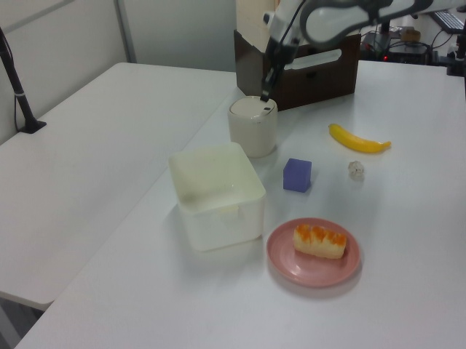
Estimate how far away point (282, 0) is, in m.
1.012
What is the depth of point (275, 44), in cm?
107.0
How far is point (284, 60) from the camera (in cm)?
108.8
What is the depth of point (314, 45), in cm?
95.4
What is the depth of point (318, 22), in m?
0.905
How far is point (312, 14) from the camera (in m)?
0.908
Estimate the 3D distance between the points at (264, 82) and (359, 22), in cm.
29.3
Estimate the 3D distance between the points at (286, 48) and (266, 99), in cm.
16.6
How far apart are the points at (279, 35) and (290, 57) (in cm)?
6.5
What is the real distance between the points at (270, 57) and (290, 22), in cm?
10.5
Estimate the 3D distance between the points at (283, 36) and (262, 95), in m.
0.186
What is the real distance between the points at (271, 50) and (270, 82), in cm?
7.7
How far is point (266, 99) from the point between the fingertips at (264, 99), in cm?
1.3
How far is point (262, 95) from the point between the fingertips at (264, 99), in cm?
2.3
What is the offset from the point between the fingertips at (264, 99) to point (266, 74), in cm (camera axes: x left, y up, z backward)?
0.1, 5.3, 6.3
